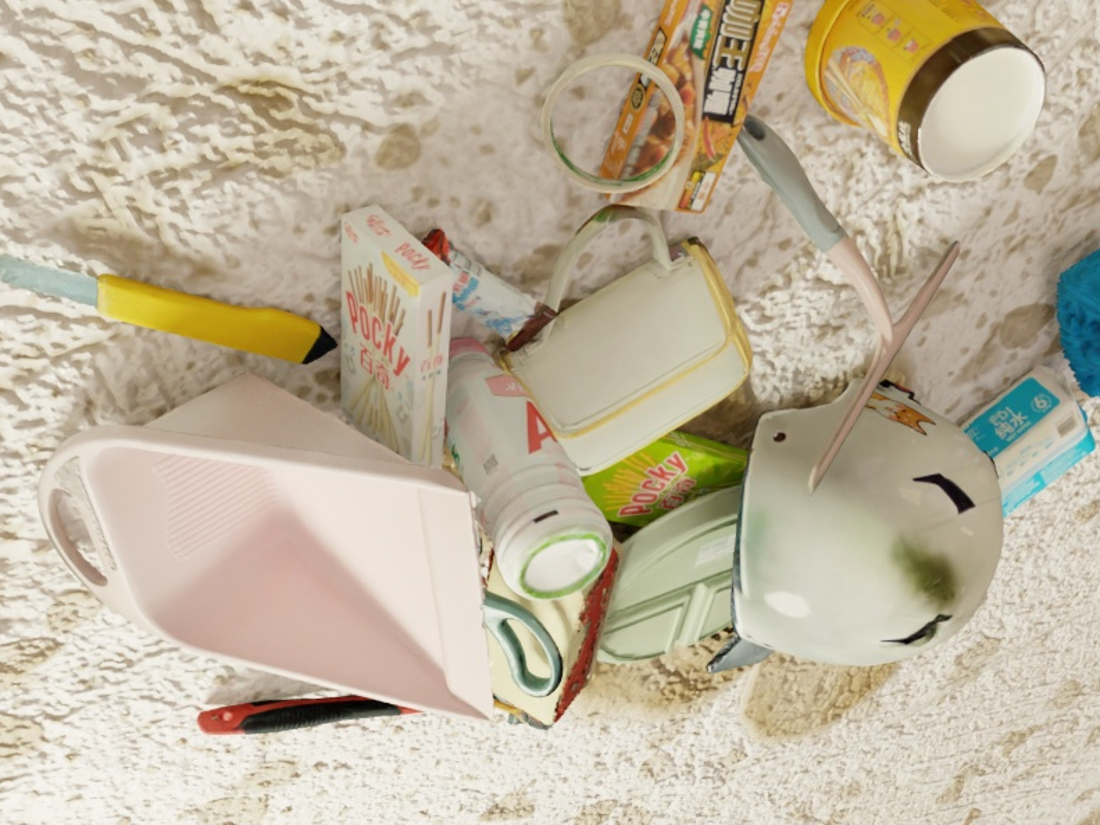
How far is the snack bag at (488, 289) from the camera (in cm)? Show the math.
Opposite edges: (421, 240), (542, 327)
Real size ≈ 9.4 cm
Size in pixels = √((542 - 421)² + (327 - 240)²) = 149 px
Focal length ≈ 1270 px
Depth = focal length × real size / size in pixels = 1270 × 9.4 / 149 = 80.1 cm
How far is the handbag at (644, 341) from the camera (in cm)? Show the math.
Opposite edges: (529, 395), (716, 265)
Real size ≈ 15.6 cm
Size in pixels = √((716 - 529)² + (395 - 265)²) = 228 px
Depth = focal length × real size / size in pixels = 1270 × 15.6 / 228 = 86.9 cm
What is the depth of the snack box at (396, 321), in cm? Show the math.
Opposite edges: (396, 220), (393, 451)
Real size ≈ 14.1 cm
Size in pixels = √((396 - 393)² + (451 - 220)²) = 231 px
Depth = focal length × real size / size in pixels = 1270 × 14.1 / 231 = 77.5 cm
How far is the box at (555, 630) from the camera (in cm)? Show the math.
Opposite edges: (614, 541), (514, 720)
Real size ≈ 15.8 cm
Size in pixels = √((614 - 514)² + (720 - 541)²) = 205 px
Depth = focal length × real size / size in pixels = 1270 × 15.8 / 205 = 97.9 cm
